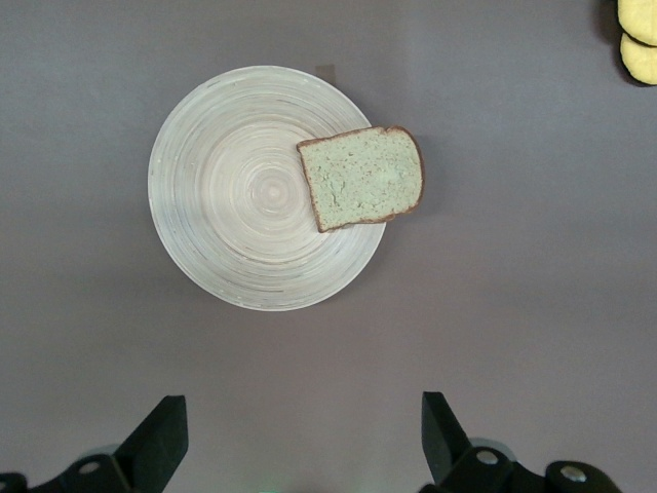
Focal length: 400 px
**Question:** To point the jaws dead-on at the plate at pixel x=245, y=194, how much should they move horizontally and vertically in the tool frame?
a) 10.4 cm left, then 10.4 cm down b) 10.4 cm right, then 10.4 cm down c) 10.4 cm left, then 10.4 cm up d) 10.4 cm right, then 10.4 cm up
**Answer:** c

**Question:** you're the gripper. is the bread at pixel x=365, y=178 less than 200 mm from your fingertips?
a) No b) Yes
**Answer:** a

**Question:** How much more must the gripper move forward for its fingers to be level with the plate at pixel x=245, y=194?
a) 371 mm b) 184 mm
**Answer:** a

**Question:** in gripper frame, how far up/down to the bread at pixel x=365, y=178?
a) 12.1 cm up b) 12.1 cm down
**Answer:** a

